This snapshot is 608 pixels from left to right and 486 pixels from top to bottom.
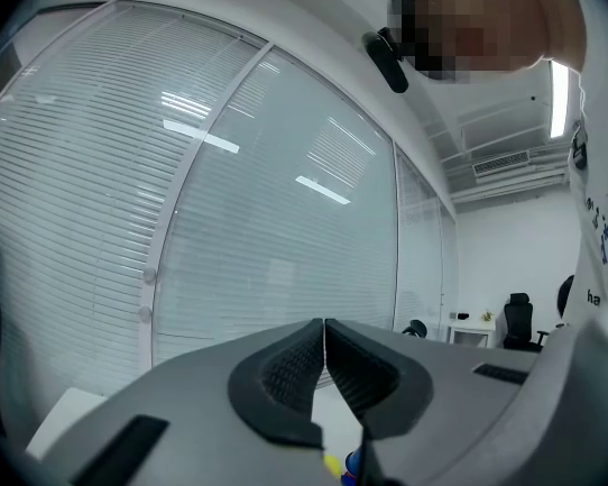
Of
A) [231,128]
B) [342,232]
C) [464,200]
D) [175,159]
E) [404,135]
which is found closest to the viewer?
[175,159]

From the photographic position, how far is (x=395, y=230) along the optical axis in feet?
3.076

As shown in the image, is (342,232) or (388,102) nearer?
(342,232)

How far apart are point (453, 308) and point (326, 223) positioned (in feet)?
7.693

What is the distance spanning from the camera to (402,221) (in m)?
0.993

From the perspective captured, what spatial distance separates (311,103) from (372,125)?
1.820ft

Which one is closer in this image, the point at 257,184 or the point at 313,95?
the point at 257,184

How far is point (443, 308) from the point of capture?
1.400m

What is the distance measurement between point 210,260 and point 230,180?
0.243 metres

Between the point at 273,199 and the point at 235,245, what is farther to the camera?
the point at 273,199

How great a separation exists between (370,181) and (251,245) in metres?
0.722

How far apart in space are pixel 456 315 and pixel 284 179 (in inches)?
111.44

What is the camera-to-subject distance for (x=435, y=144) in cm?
196.7

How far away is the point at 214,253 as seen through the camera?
1.448ft

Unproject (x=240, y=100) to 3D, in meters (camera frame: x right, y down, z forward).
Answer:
(-0.247, -0.525, 0.502)

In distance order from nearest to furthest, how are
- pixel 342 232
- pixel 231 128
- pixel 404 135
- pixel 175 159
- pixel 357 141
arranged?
1. pixel 175 159
2. pixel 231 128
3. pixel 342 232
4. pixel 357 141
5. pixel 404 135

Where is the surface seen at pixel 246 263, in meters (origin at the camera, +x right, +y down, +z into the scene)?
(-0.169, 0.059, 0.487)

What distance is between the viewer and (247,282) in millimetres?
483

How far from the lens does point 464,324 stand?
1.537m

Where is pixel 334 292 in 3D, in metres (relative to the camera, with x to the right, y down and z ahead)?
(0.119, 0.196, 0.645)

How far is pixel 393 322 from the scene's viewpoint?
83.7 centimetres

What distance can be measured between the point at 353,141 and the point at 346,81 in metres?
0.562

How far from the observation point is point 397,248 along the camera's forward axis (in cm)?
92.8
